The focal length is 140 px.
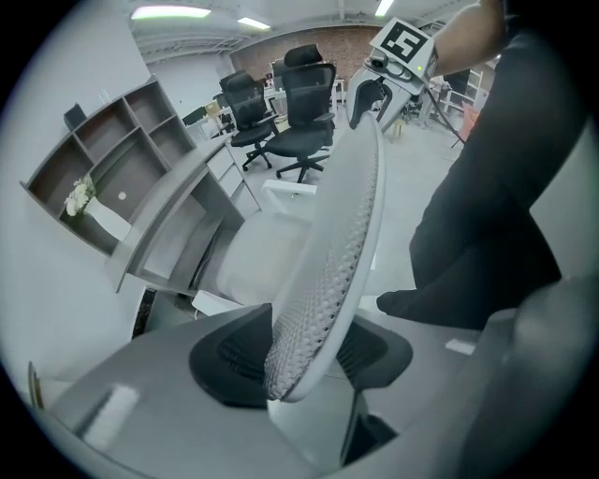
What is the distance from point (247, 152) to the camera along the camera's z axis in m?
2.108

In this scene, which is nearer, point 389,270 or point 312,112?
point 389,270

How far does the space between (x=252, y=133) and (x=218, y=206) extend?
1.159m

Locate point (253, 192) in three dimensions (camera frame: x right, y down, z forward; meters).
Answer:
(-0.521, -0.530, 1.495)

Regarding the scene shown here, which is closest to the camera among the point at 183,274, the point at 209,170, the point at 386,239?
the point at 209,170

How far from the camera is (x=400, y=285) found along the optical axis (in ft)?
2.675

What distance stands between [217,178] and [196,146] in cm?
41.3

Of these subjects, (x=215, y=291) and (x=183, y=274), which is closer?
(x=183, y=274)

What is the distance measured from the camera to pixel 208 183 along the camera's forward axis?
0.753 m

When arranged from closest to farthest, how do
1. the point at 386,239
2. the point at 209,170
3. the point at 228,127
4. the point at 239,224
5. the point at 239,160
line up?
the point at 209,170, the point at 386,239, the point at 239,224, the point at 228,127, the point at 239,160

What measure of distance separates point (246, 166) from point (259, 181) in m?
0.446

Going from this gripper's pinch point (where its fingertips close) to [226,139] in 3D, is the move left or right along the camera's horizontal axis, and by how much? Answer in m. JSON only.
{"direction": "left", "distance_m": 0.444}

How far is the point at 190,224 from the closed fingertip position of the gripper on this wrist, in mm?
1187

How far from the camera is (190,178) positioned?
1.834 ft

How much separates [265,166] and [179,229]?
1340 mm

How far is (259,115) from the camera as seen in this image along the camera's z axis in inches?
56.64

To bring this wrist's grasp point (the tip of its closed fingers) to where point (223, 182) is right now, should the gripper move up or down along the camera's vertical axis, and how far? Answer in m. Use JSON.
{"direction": "up", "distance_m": 0.408}

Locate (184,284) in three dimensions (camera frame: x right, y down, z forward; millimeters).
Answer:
(-738, 293, 737)

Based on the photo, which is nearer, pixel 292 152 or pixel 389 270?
pixel 389 270

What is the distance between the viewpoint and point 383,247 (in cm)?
96.7

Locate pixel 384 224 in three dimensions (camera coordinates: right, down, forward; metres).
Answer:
(0.691, -0.118, 1.053)

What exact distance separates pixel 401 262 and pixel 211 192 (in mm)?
1396

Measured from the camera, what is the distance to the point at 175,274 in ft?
2.412

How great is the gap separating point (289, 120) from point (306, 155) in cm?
58.3

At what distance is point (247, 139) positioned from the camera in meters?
1.364

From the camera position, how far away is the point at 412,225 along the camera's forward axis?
3.295 feet

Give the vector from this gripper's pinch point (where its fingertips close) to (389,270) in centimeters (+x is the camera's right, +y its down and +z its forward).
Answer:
(62.1, 16.7, 76.8)
